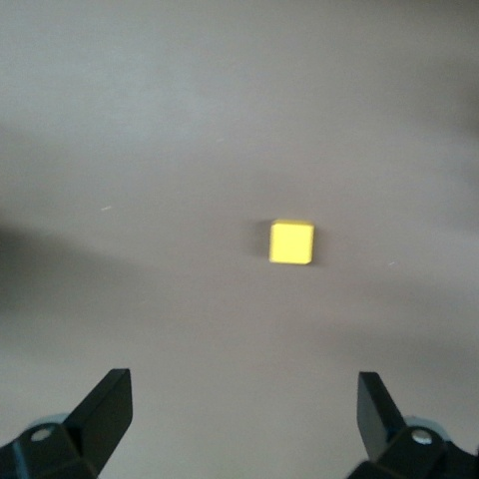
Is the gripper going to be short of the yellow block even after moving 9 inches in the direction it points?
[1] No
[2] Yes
2
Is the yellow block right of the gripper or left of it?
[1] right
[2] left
1
